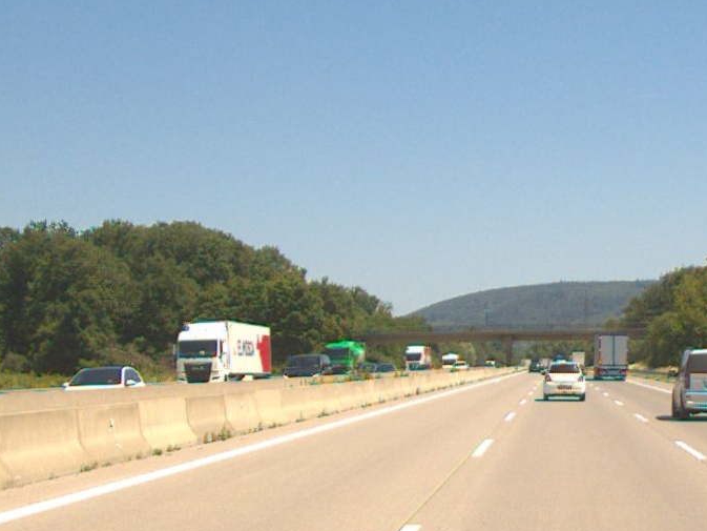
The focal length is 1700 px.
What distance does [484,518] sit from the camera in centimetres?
1636

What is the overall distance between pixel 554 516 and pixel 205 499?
4.22 metres

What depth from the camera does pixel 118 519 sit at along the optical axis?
653 inches

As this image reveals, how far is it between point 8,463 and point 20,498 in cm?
216

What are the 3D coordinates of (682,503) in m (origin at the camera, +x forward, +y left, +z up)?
(17.94, -3.53, -2.44)

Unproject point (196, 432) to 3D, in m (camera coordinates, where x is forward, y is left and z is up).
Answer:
(31.28, 2.79, -2.90)

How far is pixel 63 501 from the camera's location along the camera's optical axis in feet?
61.7

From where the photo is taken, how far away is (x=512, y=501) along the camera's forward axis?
1858cm

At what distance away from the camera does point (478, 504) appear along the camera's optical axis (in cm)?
1800

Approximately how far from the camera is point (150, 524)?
16170 millimetres

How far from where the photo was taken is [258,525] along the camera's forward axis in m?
15.9

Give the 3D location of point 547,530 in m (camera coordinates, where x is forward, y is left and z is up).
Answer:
(15.23, -1.74, -2.28)

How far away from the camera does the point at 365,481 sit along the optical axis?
70.9ft

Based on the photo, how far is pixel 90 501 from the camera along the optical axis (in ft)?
62.1
